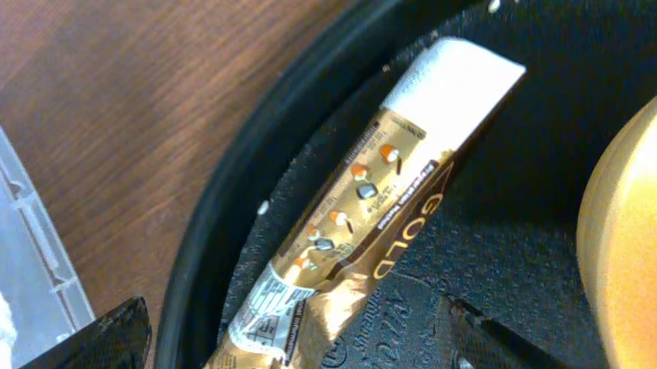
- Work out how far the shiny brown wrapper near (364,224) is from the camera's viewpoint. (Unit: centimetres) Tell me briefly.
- 9.3 cm.
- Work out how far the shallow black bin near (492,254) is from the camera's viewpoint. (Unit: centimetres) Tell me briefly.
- 11.7 cm.
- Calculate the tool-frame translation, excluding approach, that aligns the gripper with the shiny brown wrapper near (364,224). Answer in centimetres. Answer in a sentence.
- To line the gripper up with the shiny brown wrapper near (364,224) in its own frame, it should move 1.8 cm right and 2.2 cm up.
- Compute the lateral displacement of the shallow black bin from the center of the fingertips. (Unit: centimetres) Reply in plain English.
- 6.4 cm right to line up with the shallow black bin.
